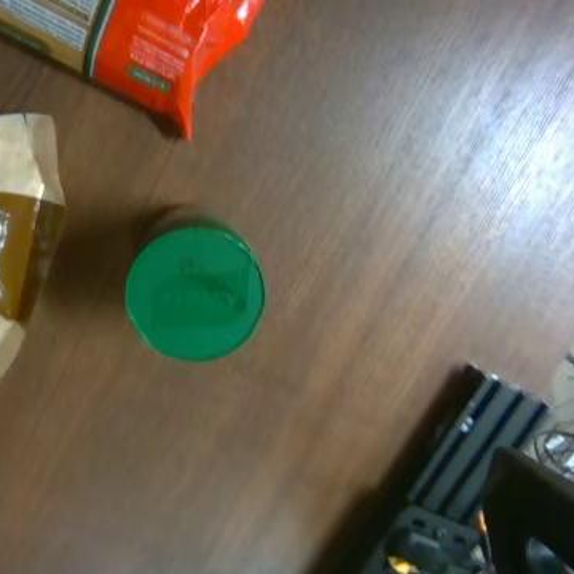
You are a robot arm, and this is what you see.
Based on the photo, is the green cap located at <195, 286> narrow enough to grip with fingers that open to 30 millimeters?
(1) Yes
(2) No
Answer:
(2)
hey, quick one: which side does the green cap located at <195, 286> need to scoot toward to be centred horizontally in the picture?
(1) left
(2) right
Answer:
(2)
